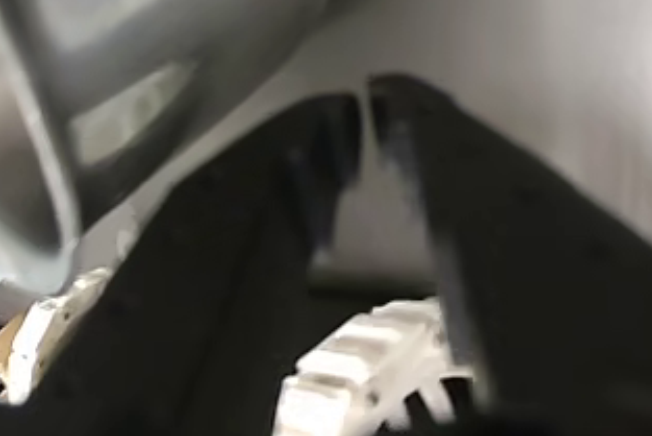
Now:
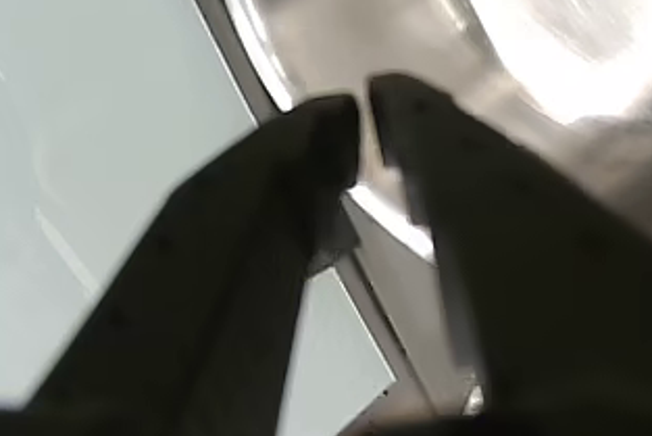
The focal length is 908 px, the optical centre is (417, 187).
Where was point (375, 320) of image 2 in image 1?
out of view
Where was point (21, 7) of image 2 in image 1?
out of view
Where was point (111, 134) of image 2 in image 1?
out of view
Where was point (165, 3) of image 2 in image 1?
out of view
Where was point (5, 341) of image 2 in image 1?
out of view
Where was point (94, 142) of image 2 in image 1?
out of view
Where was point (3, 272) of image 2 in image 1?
out of view
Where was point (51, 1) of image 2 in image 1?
out of view
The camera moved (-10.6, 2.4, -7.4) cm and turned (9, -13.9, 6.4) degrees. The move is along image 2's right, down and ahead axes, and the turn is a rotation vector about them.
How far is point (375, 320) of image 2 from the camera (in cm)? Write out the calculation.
In image 1: out of view, so can't triangulate
Depth ≈ 67.1 cm
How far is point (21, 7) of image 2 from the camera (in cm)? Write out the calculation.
In image 1: out of view, so can't triangulate
Depth ≈ 51.5 cm
